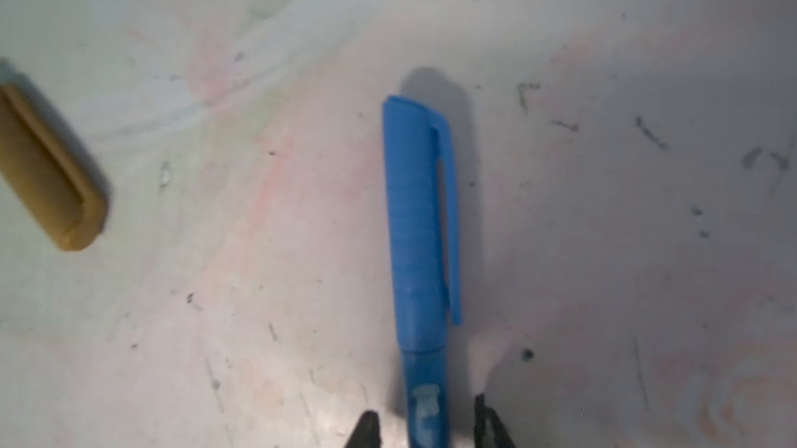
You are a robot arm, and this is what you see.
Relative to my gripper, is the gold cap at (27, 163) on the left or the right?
Left
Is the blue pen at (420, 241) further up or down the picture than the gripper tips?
Up
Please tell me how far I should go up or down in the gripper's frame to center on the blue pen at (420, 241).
1.6 inches up
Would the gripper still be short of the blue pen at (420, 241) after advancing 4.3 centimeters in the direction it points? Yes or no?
No
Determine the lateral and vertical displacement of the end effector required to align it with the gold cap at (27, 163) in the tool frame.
4.6 inches left, 2.1 inches up
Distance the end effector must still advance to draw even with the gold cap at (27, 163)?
1.7 inches
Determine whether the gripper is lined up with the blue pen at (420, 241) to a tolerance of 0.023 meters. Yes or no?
No
